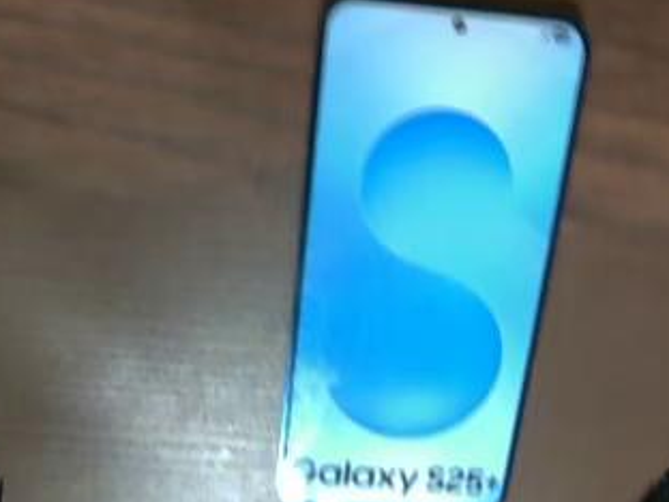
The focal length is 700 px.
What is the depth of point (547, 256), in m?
0.203
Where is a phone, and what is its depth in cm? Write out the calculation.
Position in the image: (449, 89)
Edges: (303, 244), (546, 271)
Size in pixels = √((546 - 303)² + (271 - 244)²) = 244 px
Real size ≈ 7.2 cm
Distance = focal length × real size / size in pixels = 700 × 7.2 / 244 = 20.7 cm
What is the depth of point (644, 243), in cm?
21.6
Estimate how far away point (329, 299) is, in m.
0.204
